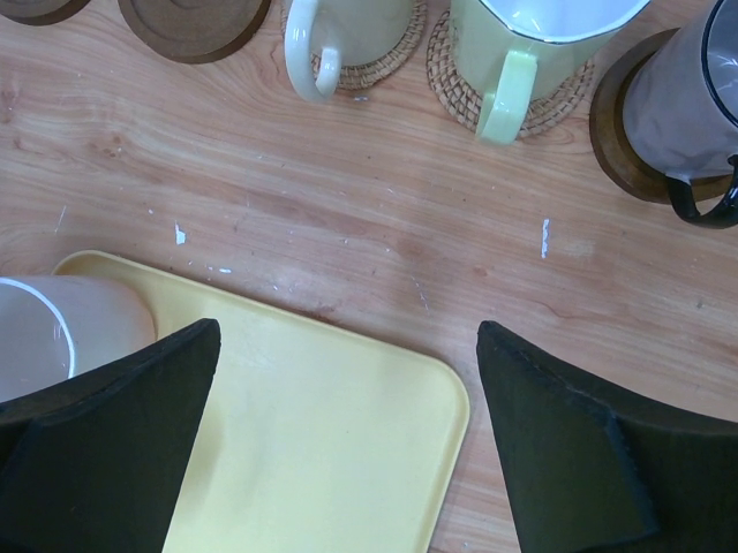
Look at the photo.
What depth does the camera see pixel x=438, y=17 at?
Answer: approximately 30.0 cm
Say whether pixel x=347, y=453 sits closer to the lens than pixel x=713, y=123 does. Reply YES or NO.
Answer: NO
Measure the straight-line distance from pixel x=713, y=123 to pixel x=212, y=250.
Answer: approximately 29.6 cm
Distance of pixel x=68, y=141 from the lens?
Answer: approximately 32.6 cm
